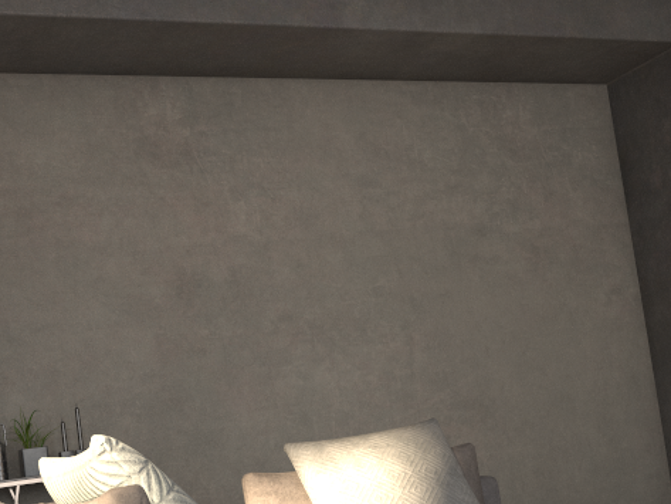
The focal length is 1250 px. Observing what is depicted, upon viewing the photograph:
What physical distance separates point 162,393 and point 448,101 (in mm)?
2389

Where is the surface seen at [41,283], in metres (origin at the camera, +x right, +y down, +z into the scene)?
(-1.38, 0.15, 6.07)

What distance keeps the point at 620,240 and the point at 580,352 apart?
0.77m

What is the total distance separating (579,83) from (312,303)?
7.51 ft

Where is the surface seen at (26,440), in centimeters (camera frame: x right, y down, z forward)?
(-138, 85, 570)

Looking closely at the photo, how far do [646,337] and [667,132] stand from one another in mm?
1230

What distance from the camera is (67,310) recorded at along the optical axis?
609cm

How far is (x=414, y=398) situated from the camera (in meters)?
6.73

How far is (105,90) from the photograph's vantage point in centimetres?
640

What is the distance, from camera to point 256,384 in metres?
6.39

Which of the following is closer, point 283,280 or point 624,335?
point 283,280

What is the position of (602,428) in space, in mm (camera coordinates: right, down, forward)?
(1555, 1026, 7172)

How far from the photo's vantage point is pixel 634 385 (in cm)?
733

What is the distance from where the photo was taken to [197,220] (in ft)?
21.1

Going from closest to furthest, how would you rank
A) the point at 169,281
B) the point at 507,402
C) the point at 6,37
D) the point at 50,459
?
the point at 50,459, the point at 6,37, the point at 169,281, the point at 507,402

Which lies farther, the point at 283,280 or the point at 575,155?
the point at 575,155

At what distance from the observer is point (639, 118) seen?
7.43 metres

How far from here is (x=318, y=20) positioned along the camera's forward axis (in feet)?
20.1

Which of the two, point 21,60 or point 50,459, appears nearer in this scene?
point 50,459

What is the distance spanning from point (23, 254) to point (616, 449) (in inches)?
137

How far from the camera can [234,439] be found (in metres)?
6.28

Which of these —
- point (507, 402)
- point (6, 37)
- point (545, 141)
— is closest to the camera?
point (6, 37)

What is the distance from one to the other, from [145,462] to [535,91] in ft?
18.8
